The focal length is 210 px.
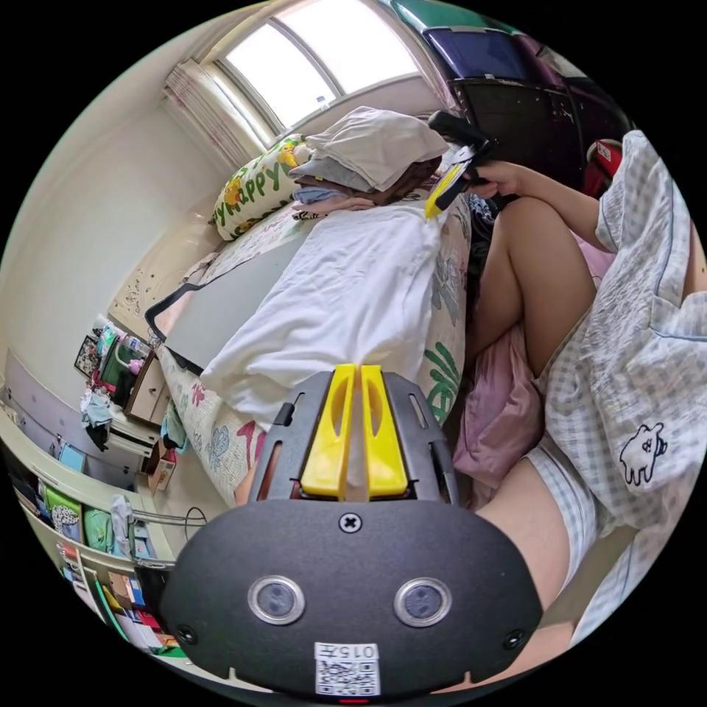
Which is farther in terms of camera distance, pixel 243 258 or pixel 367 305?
pixel 243 258

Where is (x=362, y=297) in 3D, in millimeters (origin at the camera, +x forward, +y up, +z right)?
(263, 82, 8)

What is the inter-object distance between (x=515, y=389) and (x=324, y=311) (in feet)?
1.44

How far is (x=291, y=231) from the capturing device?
0.69m

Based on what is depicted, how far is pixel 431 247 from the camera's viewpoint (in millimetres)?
301

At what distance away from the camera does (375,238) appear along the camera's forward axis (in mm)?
338

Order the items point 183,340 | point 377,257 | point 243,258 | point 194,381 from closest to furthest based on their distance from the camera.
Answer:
point 377,257 < point 194,381 < point 183,340 < point 243,258

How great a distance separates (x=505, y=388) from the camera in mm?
422

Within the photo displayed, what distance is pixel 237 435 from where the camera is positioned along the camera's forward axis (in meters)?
0.27

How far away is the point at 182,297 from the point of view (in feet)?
4.13

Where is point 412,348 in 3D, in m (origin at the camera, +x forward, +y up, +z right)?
(0.234, 0.014, 0.064)

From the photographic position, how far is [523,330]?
422 mm

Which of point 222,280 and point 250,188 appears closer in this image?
point 222,280

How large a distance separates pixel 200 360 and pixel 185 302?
128.6 centimetres

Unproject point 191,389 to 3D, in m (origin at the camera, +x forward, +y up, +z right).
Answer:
(0.446, -0.076, -0.442)

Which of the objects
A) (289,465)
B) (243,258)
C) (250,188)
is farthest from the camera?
(250,188)

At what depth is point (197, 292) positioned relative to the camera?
117.5 centimetres

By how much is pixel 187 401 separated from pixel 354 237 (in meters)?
0.58

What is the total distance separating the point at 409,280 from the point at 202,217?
266.7 cm

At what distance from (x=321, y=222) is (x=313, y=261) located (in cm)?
20.1

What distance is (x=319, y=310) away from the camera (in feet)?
0.96

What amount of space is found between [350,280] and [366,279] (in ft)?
0.10

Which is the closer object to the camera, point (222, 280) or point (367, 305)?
point (367, 305)
